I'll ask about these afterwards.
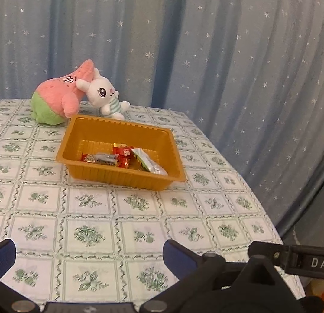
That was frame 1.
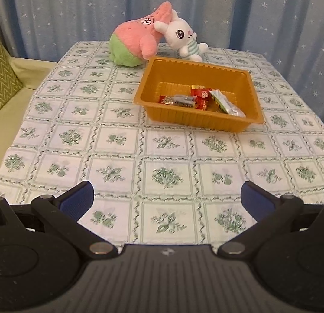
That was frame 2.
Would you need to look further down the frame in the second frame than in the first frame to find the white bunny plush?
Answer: no
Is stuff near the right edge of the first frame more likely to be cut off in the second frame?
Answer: yes
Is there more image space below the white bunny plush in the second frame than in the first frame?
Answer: yes
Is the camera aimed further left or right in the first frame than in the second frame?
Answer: right
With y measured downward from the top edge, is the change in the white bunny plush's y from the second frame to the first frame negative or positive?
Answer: positive
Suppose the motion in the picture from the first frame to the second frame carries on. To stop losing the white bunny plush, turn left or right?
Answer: right
